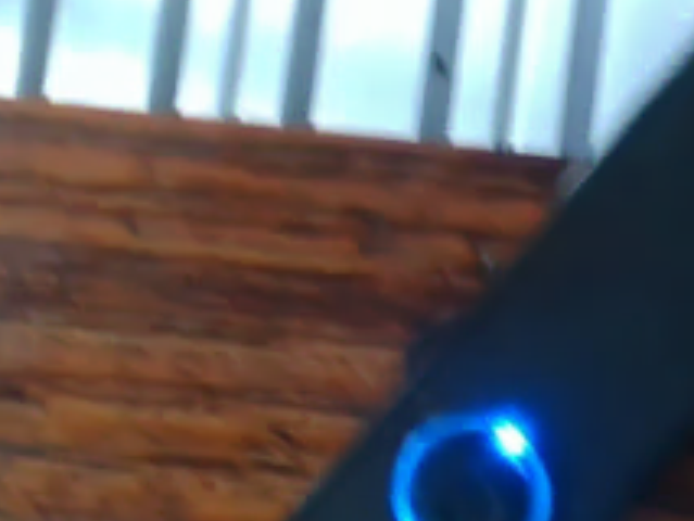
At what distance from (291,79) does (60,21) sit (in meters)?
0.071

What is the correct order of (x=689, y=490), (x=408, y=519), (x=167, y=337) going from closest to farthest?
(x=408, y=519) < (x=689, y=490) < (x=167, y=337)

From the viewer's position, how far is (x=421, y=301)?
1.332 feet

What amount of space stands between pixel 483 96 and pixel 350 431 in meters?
0.100

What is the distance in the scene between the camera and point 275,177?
41.5 cm

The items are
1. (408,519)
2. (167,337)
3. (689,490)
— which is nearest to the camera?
(408,519)

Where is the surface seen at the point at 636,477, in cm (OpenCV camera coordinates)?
(6.7, 5.0, 34.0)

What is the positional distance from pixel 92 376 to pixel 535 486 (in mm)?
144

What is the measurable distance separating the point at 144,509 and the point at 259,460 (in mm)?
35

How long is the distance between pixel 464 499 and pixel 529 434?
2.1 centimetres

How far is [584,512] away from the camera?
1.121 ft

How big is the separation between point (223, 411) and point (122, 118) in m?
0.088

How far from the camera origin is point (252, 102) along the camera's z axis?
42.0 cm

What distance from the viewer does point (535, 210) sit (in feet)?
1.311

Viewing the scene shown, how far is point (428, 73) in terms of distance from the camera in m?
0.409

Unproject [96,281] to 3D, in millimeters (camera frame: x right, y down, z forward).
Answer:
(-71, 6, 426)

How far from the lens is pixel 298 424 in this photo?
41.3 cm

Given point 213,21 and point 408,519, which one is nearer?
point 408,519

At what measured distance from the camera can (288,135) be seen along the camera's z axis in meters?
0.414

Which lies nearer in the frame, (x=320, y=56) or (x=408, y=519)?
(x=408, y=519)

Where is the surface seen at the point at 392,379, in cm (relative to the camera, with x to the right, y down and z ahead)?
(1.3, 3.3, 40.7)

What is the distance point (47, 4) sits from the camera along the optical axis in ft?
1.419
